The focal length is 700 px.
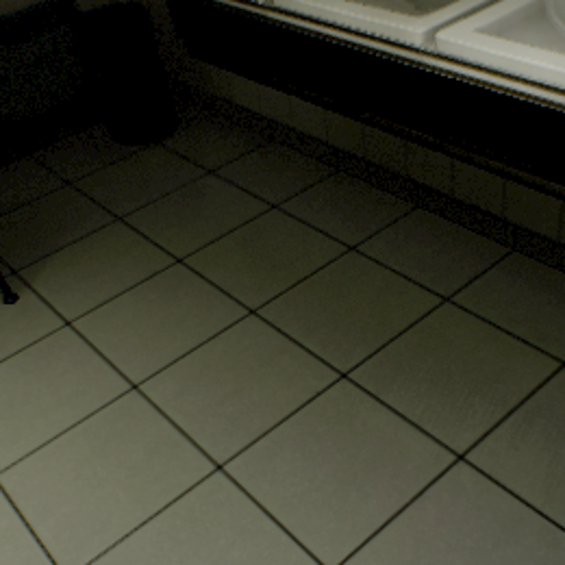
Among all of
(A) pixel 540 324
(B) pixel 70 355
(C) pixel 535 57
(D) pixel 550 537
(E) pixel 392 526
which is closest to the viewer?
(C) pixel 535 57

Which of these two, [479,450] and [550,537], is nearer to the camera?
[550,537]

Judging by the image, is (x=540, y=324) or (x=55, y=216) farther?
(x=55, y=216)

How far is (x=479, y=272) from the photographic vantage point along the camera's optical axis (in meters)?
2.54

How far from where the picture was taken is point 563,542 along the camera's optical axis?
1.62 m

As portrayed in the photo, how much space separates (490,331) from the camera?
2279 millimetres

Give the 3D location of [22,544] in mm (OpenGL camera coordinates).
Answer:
(-718, -743, -1957)

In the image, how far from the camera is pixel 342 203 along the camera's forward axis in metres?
3.08

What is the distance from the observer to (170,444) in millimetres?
2149

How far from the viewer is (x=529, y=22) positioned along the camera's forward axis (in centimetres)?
179

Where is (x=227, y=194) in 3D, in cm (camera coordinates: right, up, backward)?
(-23, 37, -330)

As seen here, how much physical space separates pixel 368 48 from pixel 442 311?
0.93 meters

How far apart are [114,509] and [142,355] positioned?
65 centimetres

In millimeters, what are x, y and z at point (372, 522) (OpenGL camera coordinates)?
(245, -650, -1783)

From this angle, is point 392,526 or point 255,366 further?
point 255,366

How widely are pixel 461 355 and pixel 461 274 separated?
0.43 meters

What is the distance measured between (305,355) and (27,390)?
96cm

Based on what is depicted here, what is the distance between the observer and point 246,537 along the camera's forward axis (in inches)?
71.9

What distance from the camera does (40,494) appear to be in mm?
2090

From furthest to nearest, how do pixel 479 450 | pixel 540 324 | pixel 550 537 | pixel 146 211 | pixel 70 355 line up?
1. pixel 146 211
2. pixel 70 355
3. pixel 540 324
4. pixel 479 450
5. pixel 550 537

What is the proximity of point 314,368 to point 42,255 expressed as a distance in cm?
146

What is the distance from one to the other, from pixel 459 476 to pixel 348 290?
0.94 meters

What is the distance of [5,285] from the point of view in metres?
2.88
